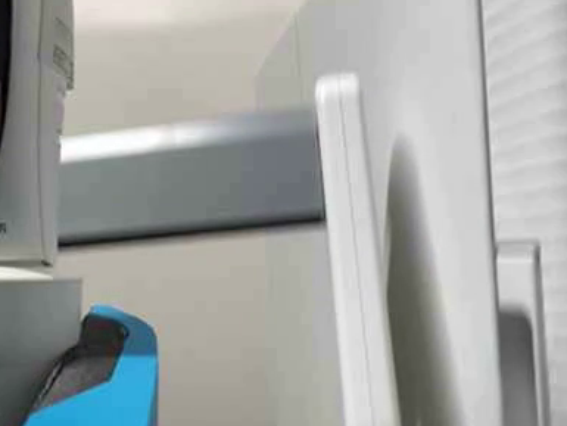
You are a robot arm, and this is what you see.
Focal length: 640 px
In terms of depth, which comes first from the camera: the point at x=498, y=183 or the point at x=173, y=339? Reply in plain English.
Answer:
Going with the point at x=498, y=183.
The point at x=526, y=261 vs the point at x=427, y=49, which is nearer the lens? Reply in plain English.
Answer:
That would be the point at x=526, y=261.
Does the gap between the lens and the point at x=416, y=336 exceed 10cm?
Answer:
yes
